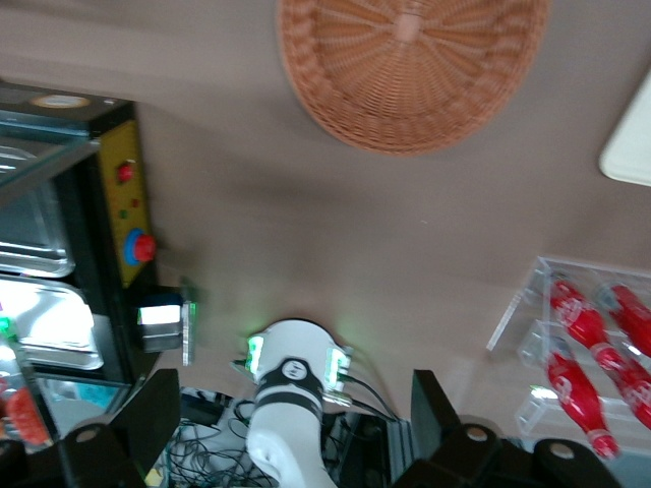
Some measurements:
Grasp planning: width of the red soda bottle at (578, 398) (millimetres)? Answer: Roughly 48 millimetres
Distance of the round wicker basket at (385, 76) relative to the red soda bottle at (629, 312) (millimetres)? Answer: Roughly 524 millimetres
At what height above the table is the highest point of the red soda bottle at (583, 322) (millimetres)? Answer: Roughly 172 millimetres
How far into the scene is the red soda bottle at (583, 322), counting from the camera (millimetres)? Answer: Roughly 556 millimetres
